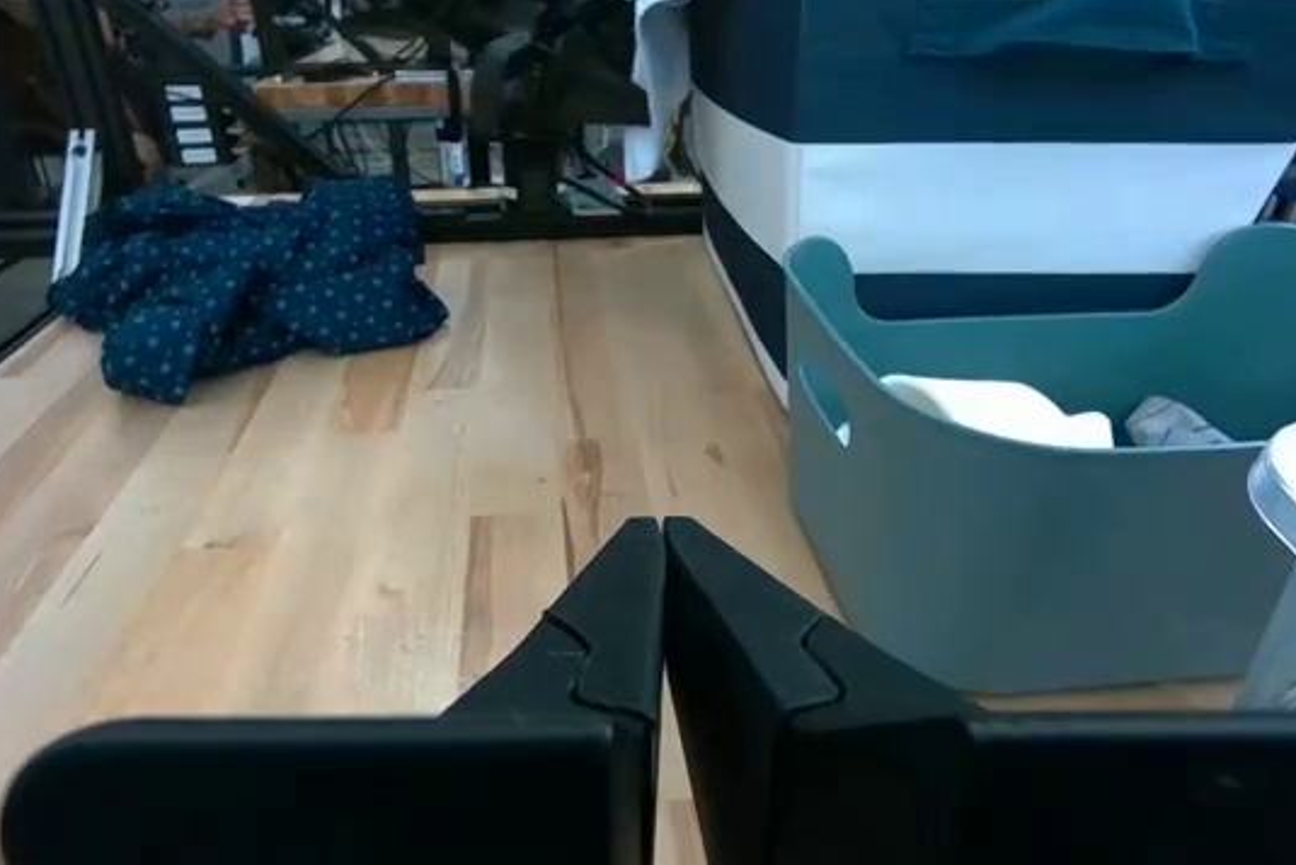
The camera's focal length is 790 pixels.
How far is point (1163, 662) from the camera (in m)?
0.266
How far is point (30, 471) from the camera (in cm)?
40.6
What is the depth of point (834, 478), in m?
0.300
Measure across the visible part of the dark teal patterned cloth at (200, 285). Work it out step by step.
Physical size ~ 25.4 cm
Edges: (71, 319), (416, 230)
Size in the image = sqrt((416 - 71)**2 + (319 - 230)**2) = 356 px
